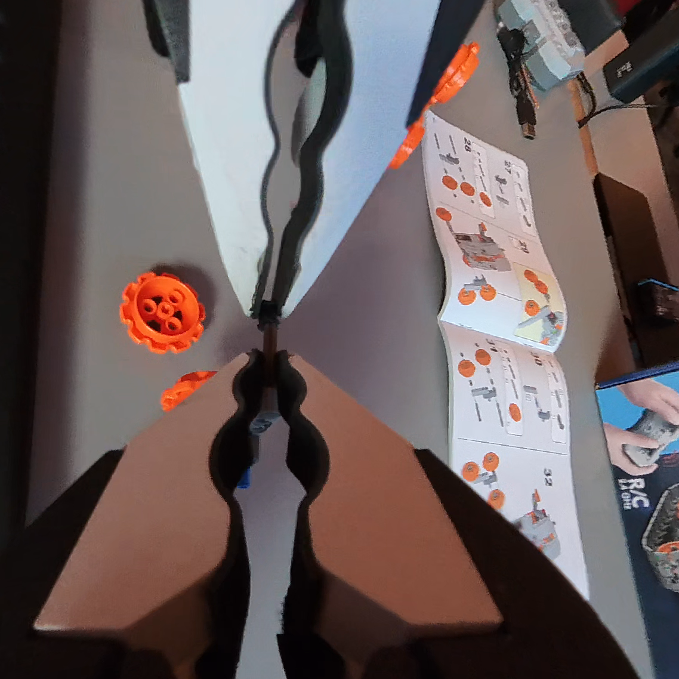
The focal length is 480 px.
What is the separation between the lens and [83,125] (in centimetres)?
24.2

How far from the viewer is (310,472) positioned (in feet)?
0.324

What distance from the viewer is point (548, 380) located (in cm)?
38.9

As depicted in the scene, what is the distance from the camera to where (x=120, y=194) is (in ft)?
0.790

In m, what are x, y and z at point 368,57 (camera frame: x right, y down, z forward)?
(0.006, -0.071, 0.135)

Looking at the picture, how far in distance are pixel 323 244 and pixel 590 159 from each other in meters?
0.530

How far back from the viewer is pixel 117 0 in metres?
0.281

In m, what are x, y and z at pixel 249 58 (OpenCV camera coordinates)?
(-0.023, -0.067, 0.125)

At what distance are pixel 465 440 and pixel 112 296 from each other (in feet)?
0.758

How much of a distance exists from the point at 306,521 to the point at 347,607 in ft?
0.051

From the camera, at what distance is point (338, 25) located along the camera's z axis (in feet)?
0.437

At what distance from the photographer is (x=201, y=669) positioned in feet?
0.605

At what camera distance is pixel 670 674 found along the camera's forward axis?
349mm

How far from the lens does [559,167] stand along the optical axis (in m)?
0.527

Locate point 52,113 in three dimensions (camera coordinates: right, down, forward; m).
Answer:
(-0.136, -0.105, 0.224)
